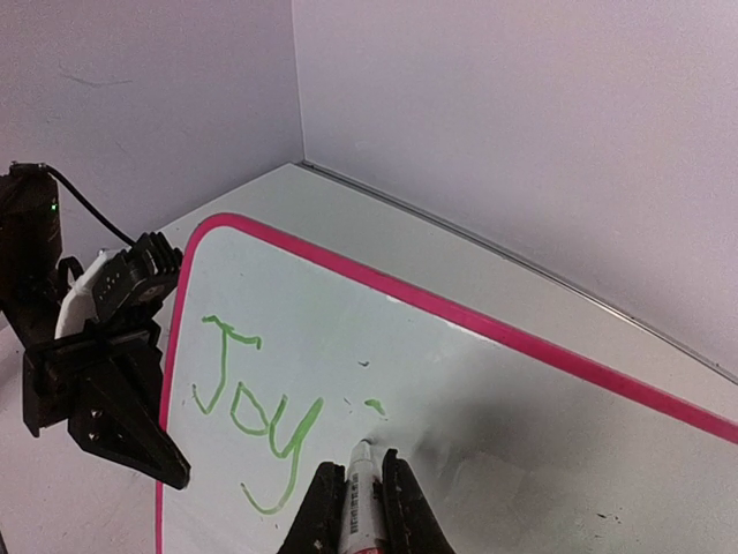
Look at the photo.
(1) Pixel (331, 377) — depth? (Unit: mm) No need to be exact.
Solution: 144 mm.
(2) Let me check the distance from pixel (121, 135) to pixel (450, 255). (Unit: mm) No need to be exact.
Solution: 532 mm.
(3) camera to the marker at (360, 485) distance pls
(Unit: mm) No need to be exact.
Solution: 83 mm.
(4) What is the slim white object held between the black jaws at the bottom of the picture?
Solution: It is a marker pen.
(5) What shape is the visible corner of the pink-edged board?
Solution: Rounded
(6) Pick the farther one: the writing at (254, 410) or pixel (608, 403).
Solution: The writing at (254, 410).
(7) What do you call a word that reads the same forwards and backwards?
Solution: It is called a palindrome.
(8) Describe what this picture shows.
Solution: A black gripper holds a marker over a pink-edged whiteboard with green handwriting on it, while another black robot arm is at the left.
